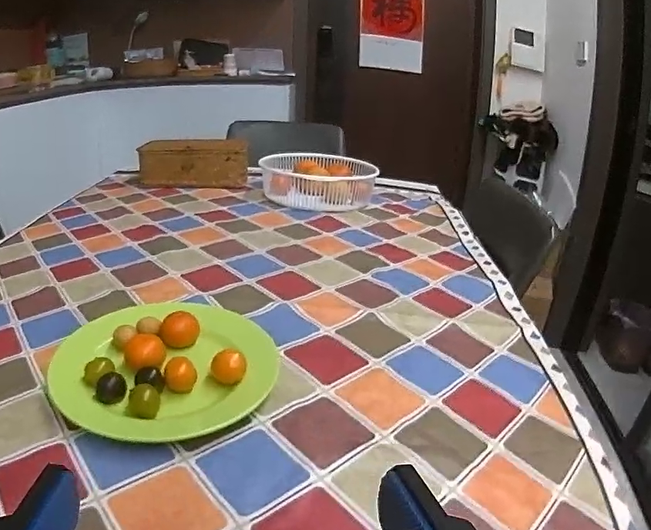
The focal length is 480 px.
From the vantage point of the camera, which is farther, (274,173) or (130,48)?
(130,48)

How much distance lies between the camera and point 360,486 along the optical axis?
336 millimetres

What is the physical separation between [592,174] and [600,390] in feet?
2.927

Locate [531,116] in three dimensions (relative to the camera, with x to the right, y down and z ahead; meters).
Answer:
(1.006, -0.726, 2.067)

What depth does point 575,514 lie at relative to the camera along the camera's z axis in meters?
0.320

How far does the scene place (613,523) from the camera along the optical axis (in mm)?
309

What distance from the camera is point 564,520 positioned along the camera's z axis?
0.314m

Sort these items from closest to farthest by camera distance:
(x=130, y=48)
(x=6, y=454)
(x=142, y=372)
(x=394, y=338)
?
(x=6, y=454), (x=142, y=372), (x=394, y=338), (x=130, y=48)

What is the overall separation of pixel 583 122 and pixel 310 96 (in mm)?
1338

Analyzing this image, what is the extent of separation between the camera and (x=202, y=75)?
6.661 ft

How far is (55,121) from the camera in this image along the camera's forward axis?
1.642m

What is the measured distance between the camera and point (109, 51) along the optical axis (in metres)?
2.142

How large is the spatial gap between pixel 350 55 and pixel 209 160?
162.9 cm

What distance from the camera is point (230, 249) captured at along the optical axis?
747 millimetres

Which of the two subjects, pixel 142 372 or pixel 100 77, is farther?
pixel 100 77

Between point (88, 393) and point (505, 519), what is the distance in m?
0.373

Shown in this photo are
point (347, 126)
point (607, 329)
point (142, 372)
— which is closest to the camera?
point (142, 372)

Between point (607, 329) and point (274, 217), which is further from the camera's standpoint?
point (607, 329)

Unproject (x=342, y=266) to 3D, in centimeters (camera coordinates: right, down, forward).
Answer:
(2.6, 0.2, 72.2)

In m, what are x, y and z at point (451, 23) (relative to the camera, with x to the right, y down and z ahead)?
(0.732, -1.308, 2.289)

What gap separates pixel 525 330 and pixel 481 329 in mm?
70

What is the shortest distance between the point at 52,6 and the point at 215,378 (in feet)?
8.165

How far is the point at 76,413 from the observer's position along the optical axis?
340 millimetres
